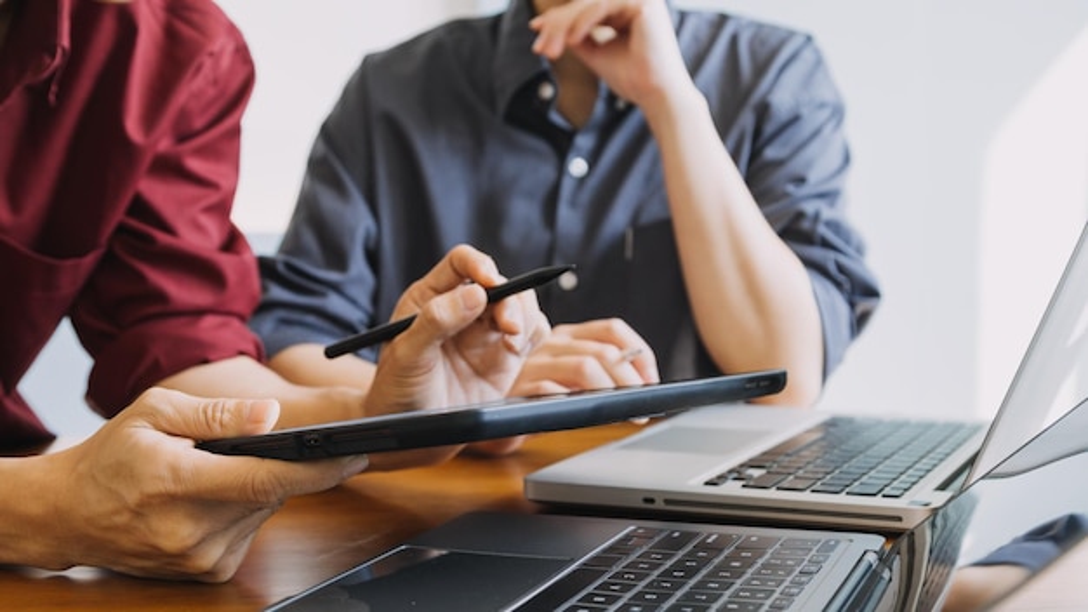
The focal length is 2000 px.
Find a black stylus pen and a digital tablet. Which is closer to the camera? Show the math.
Black stylus pen: pixel (407, 320), depth: about 108.1 cm
Digital tablet: pixel (499, 418), depth: about 83.8 cm
Comparison: 83.8 < 108.1
Answer: digital tablet
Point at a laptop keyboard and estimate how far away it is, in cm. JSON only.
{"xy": [852, 458], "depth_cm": 109.5}
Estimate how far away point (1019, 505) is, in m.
0.760
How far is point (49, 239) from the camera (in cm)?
131.3
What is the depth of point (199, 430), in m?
0.890
